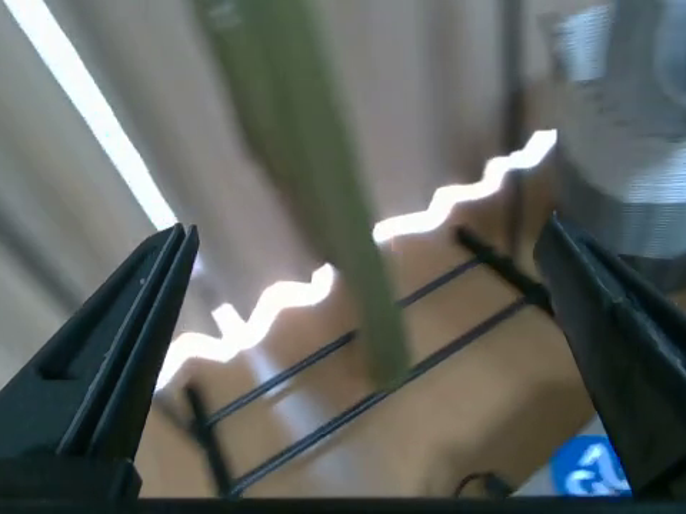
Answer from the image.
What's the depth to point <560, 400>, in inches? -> Its depth is about 35.2 inches.
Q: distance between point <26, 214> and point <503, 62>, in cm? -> Approximately 97.6 centimetres.
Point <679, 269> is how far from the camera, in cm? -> It's 83.4 centimetres away.
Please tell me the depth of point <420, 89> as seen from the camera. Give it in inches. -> Looks like 38.2 inches.
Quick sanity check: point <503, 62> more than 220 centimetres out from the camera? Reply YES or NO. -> NO
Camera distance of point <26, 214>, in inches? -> The depth is 29.0 inches.
